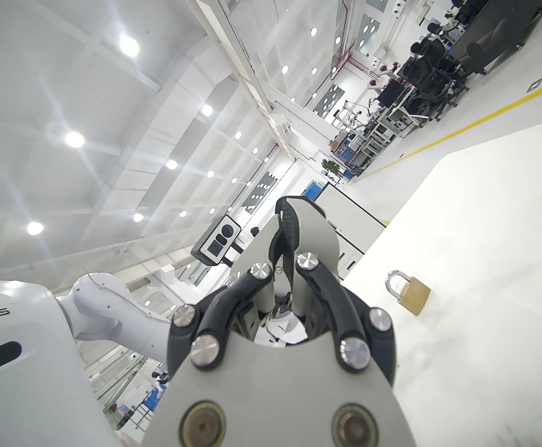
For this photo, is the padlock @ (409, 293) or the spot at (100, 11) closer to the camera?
padlock @ (409, 293)
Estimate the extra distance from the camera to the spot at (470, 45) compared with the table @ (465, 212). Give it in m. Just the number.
2.1
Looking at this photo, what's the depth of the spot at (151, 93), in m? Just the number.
2.7
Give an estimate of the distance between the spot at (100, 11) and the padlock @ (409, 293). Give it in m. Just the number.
3.2
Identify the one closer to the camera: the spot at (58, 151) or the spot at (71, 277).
spot at (58, 151)
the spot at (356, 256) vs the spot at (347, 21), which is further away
spot at (347, 21)
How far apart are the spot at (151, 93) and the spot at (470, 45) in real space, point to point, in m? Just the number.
4.5
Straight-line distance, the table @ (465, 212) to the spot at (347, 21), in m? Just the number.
7.5
